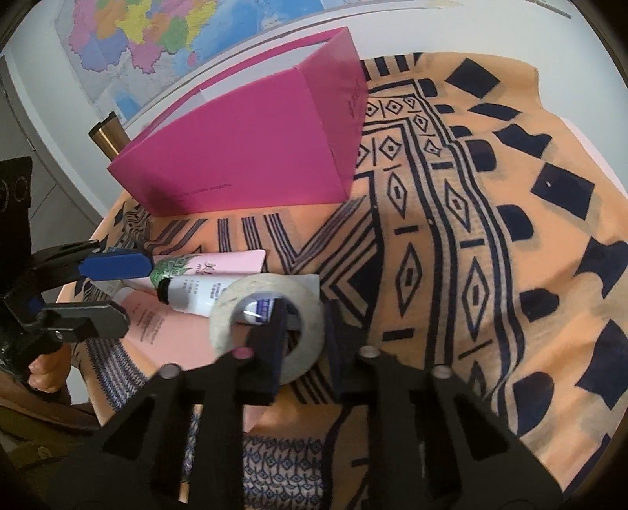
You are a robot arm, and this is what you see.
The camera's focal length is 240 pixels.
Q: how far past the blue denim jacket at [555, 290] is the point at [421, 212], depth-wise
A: I can't answer that: there isn't a blue denim jacket in the photo.
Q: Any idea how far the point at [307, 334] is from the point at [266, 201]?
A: They're about 0.127 m apart.
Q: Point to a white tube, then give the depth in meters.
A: [196, 296], 0.128 m
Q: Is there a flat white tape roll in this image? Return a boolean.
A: True
